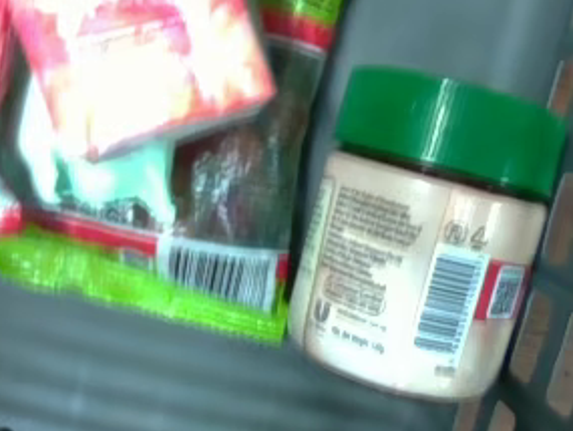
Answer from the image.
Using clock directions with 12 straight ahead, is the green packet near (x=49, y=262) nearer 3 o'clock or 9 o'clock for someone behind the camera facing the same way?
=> 9 o'clock
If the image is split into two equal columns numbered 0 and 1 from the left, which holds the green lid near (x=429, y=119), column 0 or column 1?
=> column 1
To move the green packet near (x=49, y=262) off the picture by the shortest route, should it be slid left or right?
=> left
